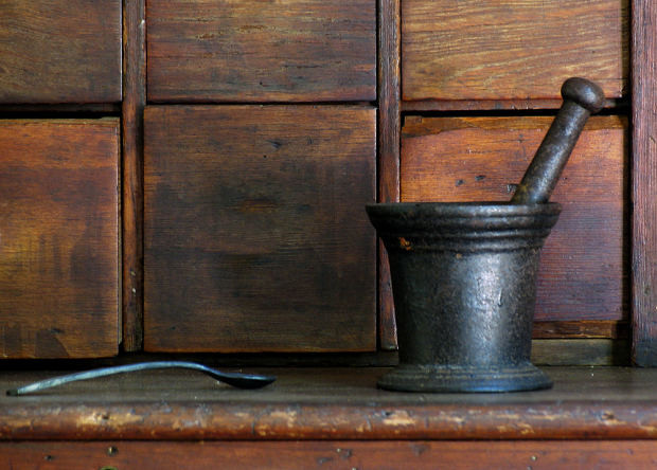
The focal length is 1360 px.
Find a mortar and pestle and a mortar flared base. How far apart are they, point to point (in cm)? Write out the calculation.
Mortar and pestle: pixel (477, 271), depth ≈ 87.3 cm
Mortar flared base: pixel (464, 379), depth ≈ 87.2 cm
Difference in the image plane ≈ 7.0 cm
Depth difference = 87.3 - 87.2 = 0.1 cm
Straight-line distance = sqrt(difference in the image plane^2 + depth difference^2) = sqrt(7.0^2 + 0.1^2) = 7.0 cm
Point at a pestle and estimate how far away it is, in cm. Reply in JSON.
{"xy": [558, 141], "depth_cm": 91.4}
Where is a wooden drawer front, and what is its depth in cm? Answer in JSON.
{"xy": [259, 229], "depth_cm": 103.5}
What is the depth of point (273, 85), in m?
1.041
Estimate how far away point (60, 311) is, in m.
1.032
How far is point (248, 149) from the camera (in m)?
1.036
